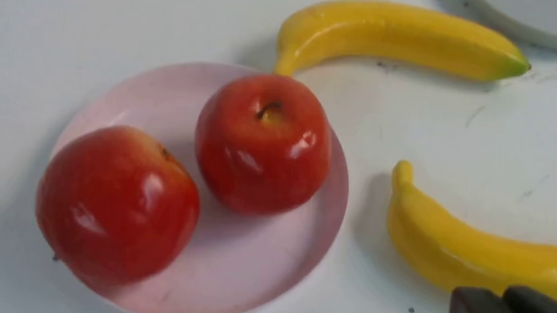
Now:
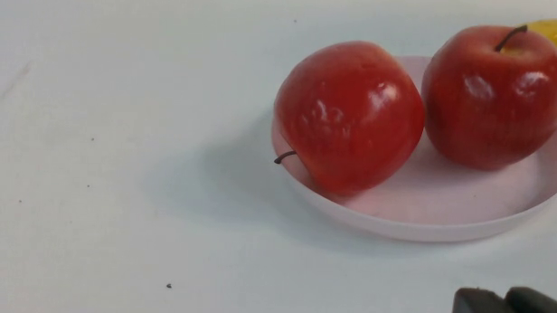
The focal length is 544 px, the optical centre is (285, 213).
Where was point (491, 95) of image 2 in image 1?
[259, 170]
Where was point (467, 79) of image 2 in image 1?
[232, 155]
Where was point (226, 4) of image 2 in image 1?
out of view
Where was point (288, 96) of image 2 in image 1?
[45, 195]
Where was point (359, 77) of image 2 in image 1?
[116, 179]
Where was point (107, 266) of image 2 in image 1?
out of view
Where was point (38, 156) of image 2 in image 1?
out of view
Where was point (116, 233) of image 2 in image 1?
out of view
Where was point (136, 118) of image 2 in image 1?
out of view
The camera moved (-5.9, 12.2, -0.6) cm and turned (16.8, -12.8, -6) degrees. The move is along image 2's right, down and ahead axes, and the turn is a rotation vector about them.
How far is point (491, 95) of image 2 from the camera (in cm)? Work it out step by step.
Same point in image 1: (259, 170)
Lens distortion: small
With the camera's turn undone = (259, 170) rotated by (-16.8, 12.8, 6) degrees = (379, 336)
Parallax in y = 336 − 95 = 241 px
Pixels from centre = 336 − 213 = 123 px
Depth = (focal length × move down − pixels from centre × move ahead) ÷ parallax = (544 × 12.2 − 123 × (-0.6)) ÷ 241 = (6636.8 − (-73.8)) ÷ 241 = 6710.6 ÷ 241 = 27.8 cm
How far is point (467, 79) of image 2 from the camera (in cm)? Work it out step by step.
Same point in image 1: (232, 155)
Lens distortion: small
With the camera's turn undone = (232, 155) rotated by (-16.8, 12.8, 6) degrees = (353, 318)
Parallax in y = 318 − 79 = 239 px
Pixels from centre = 318 − 213 = 105 px
Depth = (focal length × move down − pixels from centre × move ahead) ÷ parallax = (544 × 12.2 − 105 × (-0.6)) ÷ 239 = (6636.8 − (-63)) ÷ 239 = 6699.8 ÷ 239 = 28.0 cm
